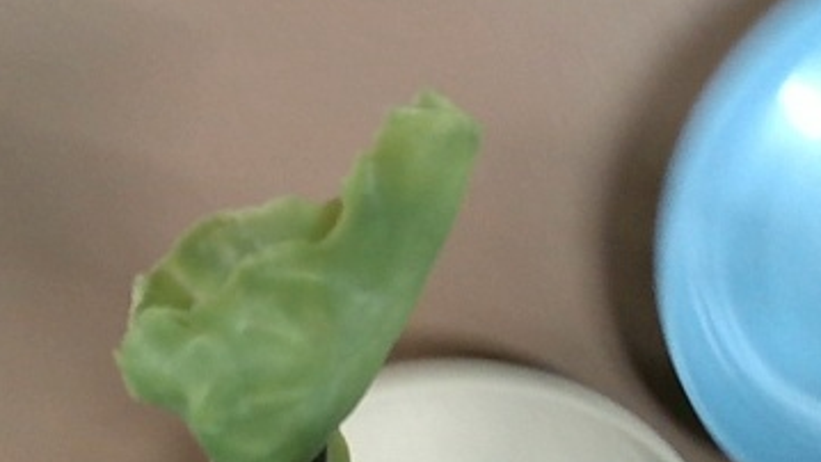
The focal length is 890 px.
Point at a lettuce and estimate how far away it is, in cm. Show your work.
Pixel: (293, 312)
Edge pixels: (184, 420), (445, 99)
Size in the image = √((445 - 184)² + (420 - 99)²) = 414 px
Actual size ≈ 6.9 cm
Distance from the camera = focal length · actual size / size in the image = 890 · 6.9 / 414 = 14.8 cm
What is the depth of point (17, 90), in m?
0.287
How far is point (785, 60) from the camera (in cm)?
26.4
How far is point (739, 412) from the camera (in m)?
0.289
